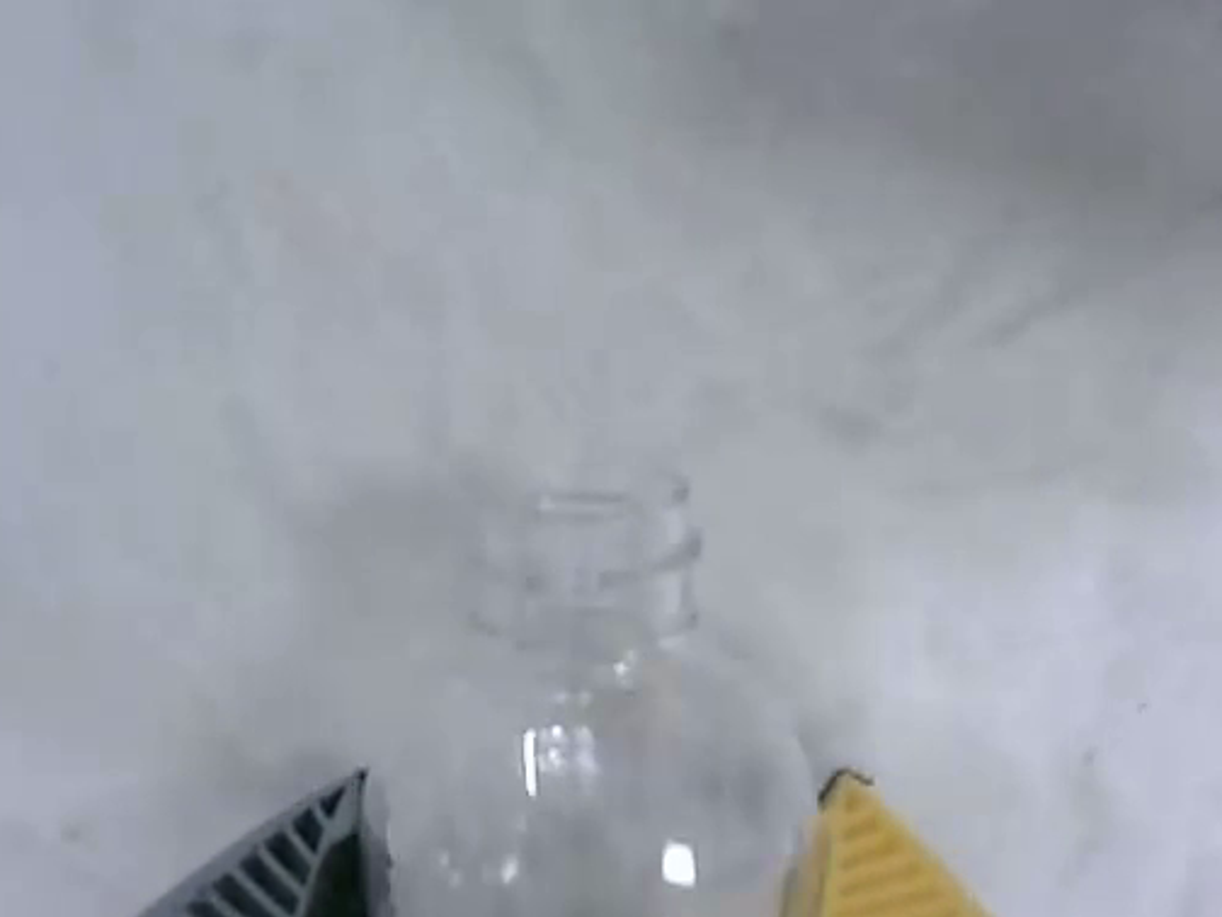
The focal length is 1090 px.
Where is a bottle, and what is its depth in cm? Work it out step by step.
Location: (585, 826)
Edge pixels: (364, 819), (808, 819)
Apparent size = 808 − 364 = 444 px
Actual size ≈ 4.6 cm
Depth = focal length × actual size ÷ apparent size = 1090 × 4.6 ÷ 444 = 11.3 cm
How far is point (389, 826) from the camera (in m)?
0.11
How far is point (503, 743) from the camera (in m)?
0.11
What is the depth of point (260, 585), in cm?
12.4
